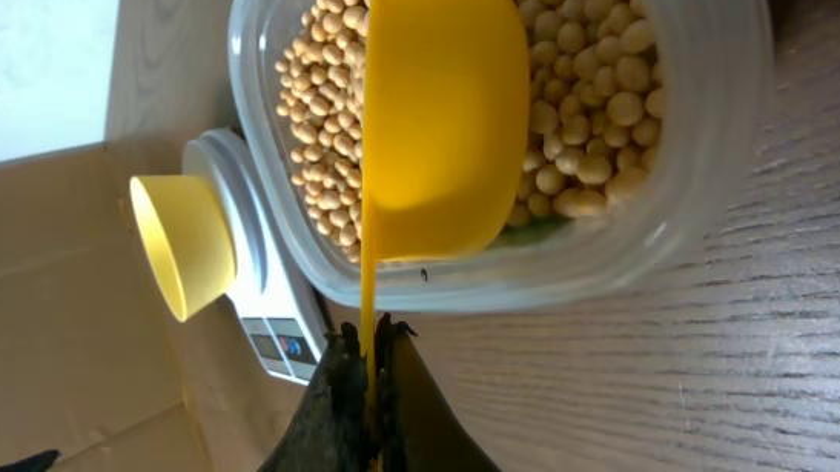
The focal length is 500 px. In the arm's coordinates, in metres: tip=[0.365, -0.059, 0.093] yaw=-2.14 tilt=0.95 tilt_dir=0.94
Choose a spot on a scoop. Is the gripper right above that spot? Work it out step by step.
Scoop: pixel (446, 96)
Spot straight below the gripper: (480, 312)
Error right in the picture ≈ -0.003 m
Error up in the picture ≈ 0.051 m
Picture right, in the arm's axes = (cos(yaw), sin(yaw)) = (cos(-2.14), sin(-2.14)) = (-0.539, -0.842)
Picture up, in the arm's axes = (-sin(yaw), cos(yaw)) = (0.842, -0.539)
Move = error right × picture right + error up × picture up = -0.003 × (-0.539, -0.842) + 0.051 × (0.842, -0.539) = (0.045, -0.025) m
Target = tip + move = (0.365, -0.059) + (0.045, -0.025) = (0.410, -0.084) m
Distance to move = √(0.045² + (-0.025)²) = 0.051 m
Lined up (within 0.02 m)? 0.051 ≥ 0.02, so no
